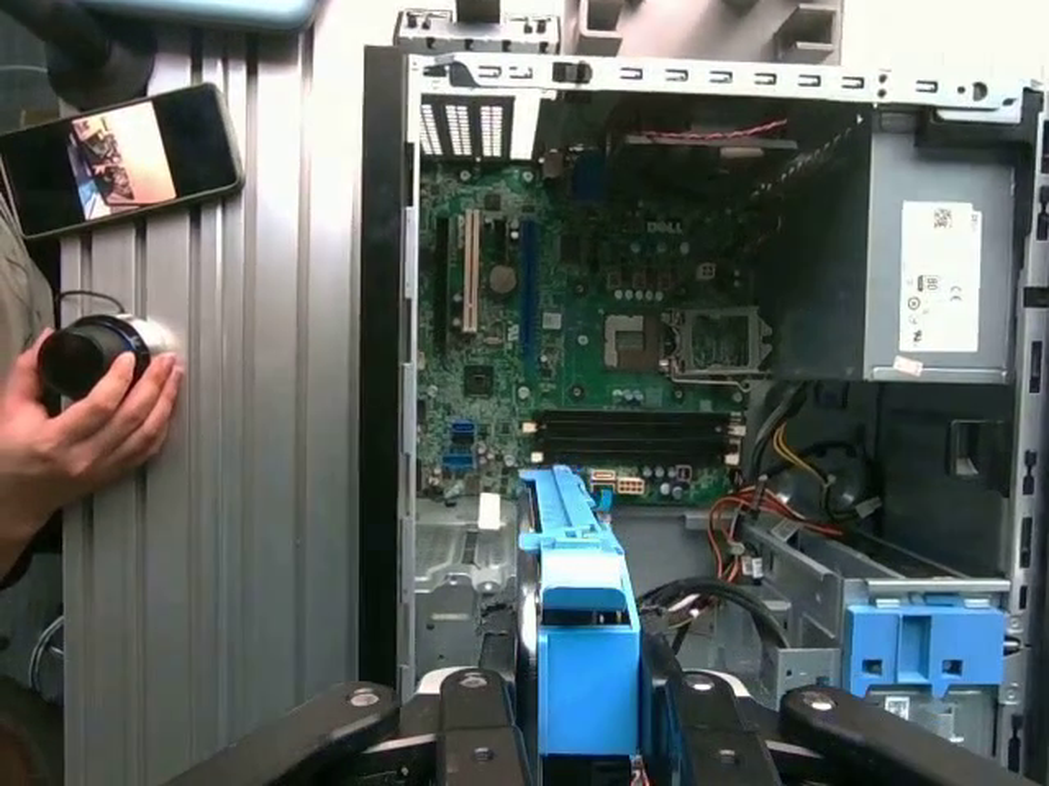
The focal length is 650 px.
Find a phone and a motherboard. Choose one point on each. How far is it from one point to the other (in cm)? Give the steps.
Phone: pixel (122, 162), depth ~ 45.8 cm
Motherboard: pixel (595, 334), depth ~ 47.0 cm
Difference across the image ~ 36.0 cm
Depth difference = 47.0 - 45.8 = 1.2 cm
Distance = sqrt(difference across the image**2 + depth difference**2) = sqrt(36.0**2 + 1.2**2) = 36.0 cm
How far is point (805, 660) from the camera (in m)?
0.34
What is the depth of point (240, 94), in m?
0.47
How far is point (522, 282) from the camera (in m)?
0.46
